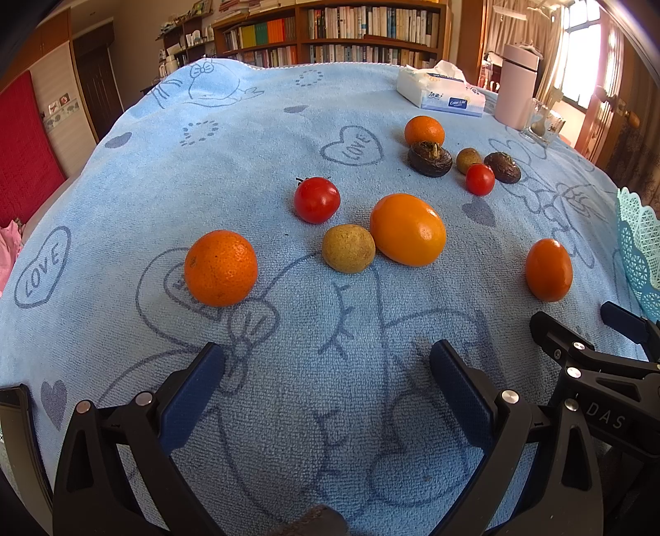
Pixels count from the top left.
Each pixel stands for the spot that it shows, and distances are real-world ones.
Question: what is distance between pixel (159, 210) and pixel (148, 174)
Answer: 6.1 centimetres

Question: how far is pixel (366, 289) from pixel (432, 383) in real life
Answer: 5.8 centimetres

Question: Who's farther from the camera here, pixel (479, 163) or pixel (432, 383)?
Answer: pixel (479, 163)

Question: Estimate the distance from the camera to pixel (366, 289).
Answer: 13.1 centimetres

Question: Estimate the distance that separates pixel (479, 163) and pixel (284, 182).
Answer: 17.1 centimetres

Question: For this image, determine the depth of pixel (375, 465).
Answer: 7.8 centimetres

